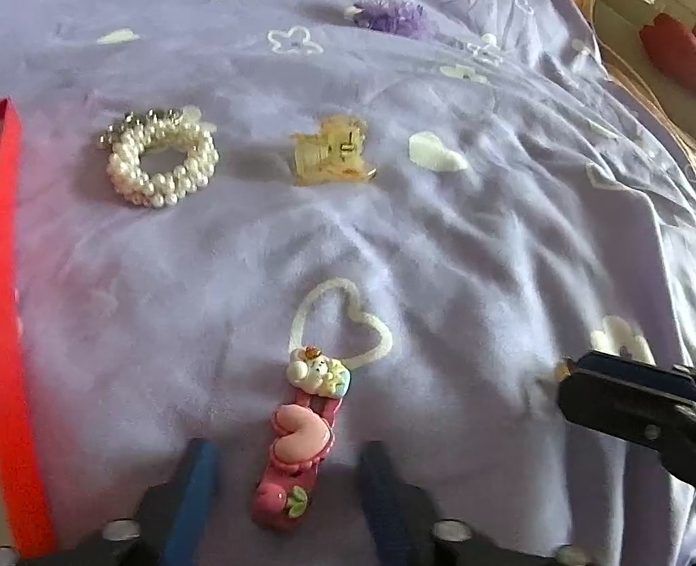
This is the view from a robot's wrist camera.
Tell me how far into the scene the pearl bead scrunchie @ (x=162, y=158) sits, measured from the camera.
19.1 centimeters
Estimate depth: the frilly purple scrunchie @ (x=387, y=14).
34.6 centimeters
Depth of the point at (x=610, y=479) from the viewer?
12.5 centimeters
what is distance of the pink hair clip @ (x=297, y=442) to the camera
11.1 centimeters
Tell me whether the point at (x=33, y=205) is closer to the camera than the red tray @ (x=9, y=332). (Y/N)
N
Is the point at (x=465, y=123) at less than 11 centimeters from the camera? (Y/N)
N
